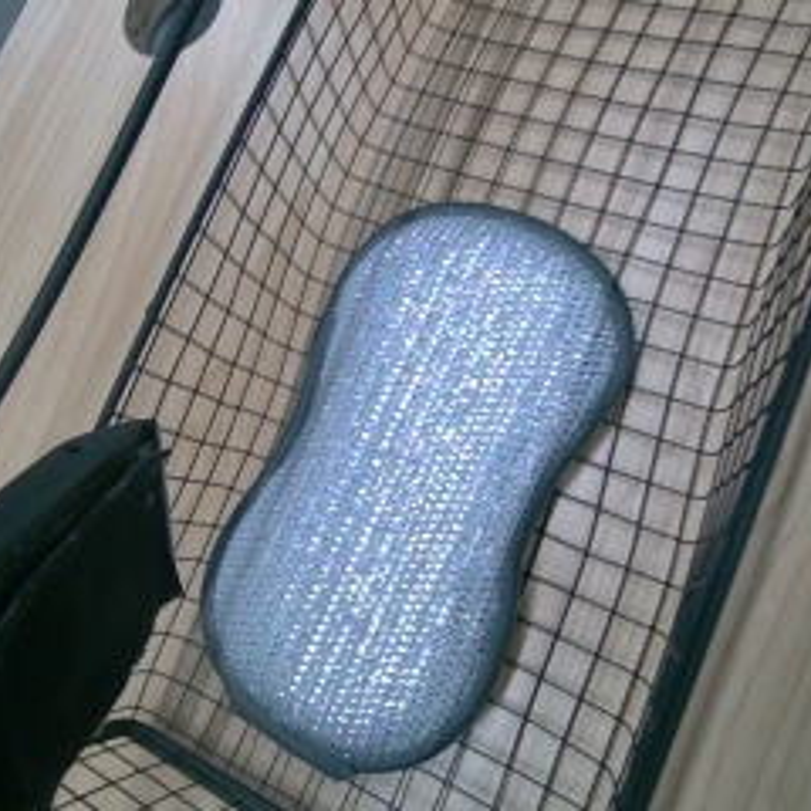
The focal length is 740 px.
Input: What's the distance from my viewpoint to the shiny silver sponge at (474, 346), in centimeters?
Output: 22.2 centimeters
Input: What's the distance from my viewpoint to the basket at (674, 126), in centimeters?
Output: 23.9 centimeters
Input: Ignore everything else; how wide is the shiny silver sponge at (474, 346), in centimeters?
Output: 8.1 centimeters
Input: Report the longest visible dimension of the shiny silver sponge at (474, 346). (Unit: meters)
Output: 0.172 meters
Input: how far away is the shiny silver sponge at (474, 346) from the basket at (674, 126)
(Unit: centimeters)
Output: 10.0 centimeters
